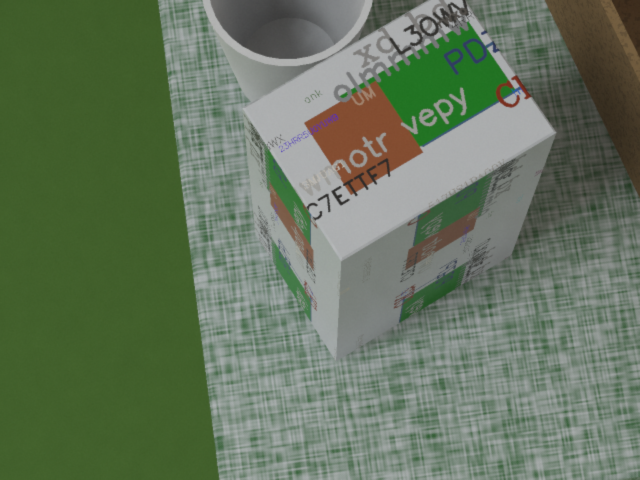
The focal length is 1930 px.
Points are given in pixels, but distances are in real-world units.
(1) Based on this photo, what's the distance between pixel x=492, y=253 and pixel x=610, y=265?
Solution: 2.4 inches
(2) Based on this photo, what's the distance between the box @ x=394, y=171 and the cup @ x=282, y=36?
Solution: 8.0 inches
(3) Based on this photo, what's the distance between pixel x=421, y=110 and pixel x=473, y=448?
Solution: 7.6 inches
(4) Based on this photo, what's the distance between pixel x=399, y=297 and pixel x=224, y=271?
Solution: 3.7 inches
(5) The box @ x=394, y=171 and pixel x=224, y=271: which of them is farther from the lens?
Solution: pixel x=224, y=271
(6) So how far away from us is pixel x=610, y=265 in this picture?
Solution: 33.2 inches
